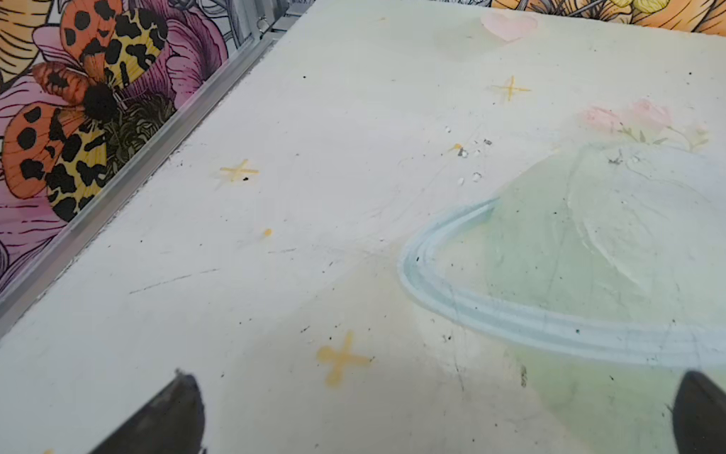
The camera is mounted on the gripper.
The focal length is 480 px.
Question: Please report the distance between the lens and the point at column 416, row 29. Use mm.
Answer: 389mm

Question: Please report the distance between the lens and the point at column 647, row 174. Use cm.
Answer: 26.4cm

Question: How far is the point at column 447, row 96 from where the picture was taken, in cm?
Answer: 32.8cm

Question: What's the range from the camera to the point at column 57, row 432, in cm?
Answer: 22.7cm

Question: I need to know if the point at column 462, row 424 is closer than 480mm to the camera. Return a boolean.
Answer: true

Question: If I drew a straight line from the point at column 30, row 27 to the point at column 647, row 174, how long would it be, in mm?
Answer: 356mm

